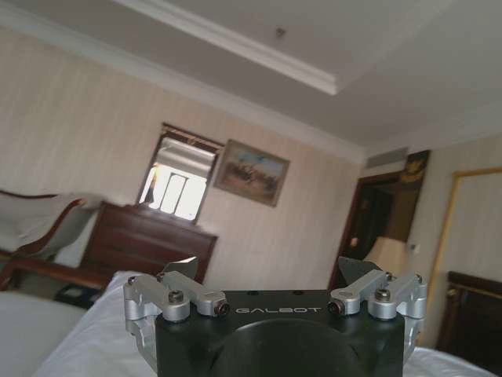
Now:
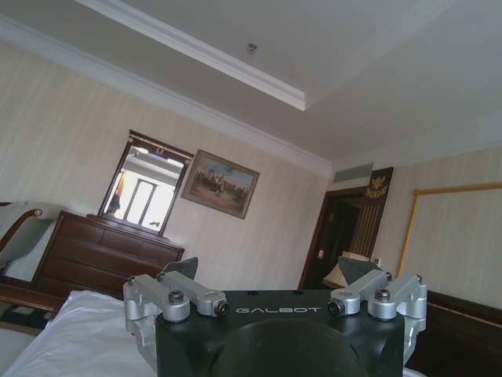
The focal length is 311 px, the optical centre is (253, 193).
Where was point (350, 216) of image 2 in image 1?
[384, 203]
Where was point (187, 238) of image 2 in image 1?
[220, 226]
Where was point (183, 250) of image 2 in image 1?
[216, 238]
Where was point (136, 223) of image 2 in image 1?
[171, 212]
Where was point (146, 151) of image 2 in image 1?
[178, 143]
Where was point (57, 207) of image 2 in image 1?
[98, 198]
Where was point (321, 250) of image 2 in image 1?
[355, 238]
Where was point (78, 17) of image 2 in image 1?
[112, 15]
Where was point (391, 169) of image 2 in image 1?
[429, 152]
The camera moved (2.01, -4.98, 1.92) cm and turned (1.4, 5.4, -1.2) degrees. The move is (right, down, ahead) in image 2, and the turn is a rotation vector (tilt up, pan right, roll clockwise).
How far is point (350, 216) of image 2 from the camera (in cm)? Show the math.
In image 1: (384, 203)
Lens distortion: small
With the camera's turn undone = (384, 203) rotated by (-1.4, -5.4, 1.2) degrees = (351, 213)
Shift in y = 213 − 216 = -3 px, too small to triangulate
Depth by eye ≈ 392.4 cm
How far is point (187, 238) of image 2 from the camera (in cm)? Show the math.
In image 1: (220, 226)
Lens distortion: small
With the camera's turn undone = (220, 226) rotated by (-1.4, -5.4, 1.2) degrees = (189, 233)
Shift in y = 233 − 238 = -5 px, too small to triangulate
Depth by eye ≈ 347.6 cm
